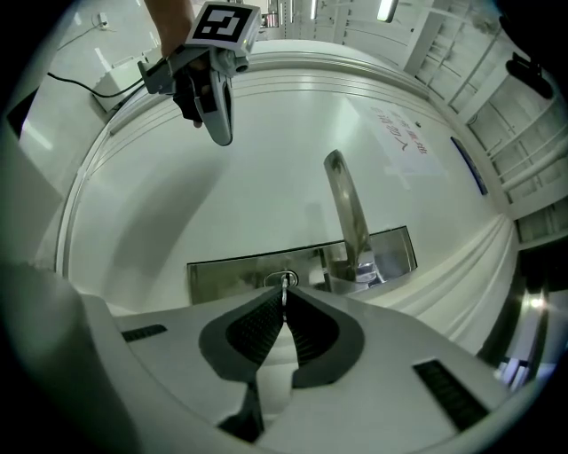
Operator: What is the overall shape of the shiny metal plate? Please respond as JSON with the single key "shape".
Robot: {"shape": "rectangle"}
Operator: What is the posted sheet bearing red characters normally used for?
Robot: It is normally used to display a written notice to people.
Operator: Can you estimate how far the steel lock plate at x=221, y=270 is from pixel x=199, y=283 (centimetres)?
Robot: around 4.0cm
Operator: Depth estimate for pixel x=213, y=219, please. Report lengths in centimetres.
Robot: around 18.7cm
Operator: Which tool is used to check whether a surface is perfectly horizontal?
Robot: A spirit level.
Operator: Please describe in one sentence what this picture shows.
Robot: A wide-angle view shows a gripper in front of the lock of a white door with a metal lever handle, while a hand holds another gripper bearing a black-and-white marker at the upper left.
